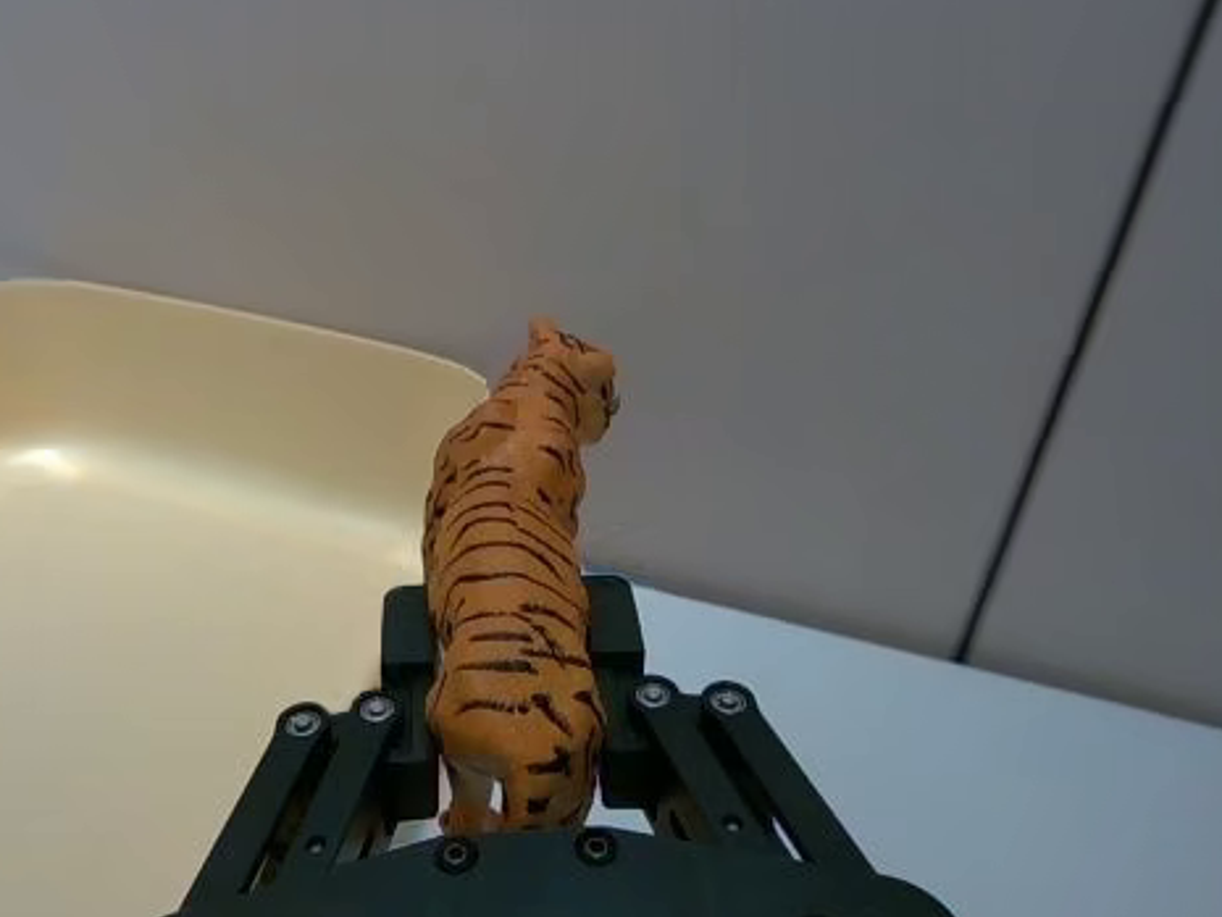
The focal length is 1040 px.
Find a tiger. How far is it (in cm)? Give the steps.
Position in the image: (519, 553)
Edge pixels: (424, 574), (582, 581)
Size in pixels = √((582 - 424)² + (581 - 574)²) = 158 px
True size ≈ 2.4 cm
Depth = focal length · true size / size in pixels = 1040 · 2.4 / 158 = 15.8 cm
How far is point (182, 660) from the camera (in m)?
0.351
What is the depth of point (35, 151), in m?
0.409
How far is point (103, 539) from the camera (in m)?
0.400
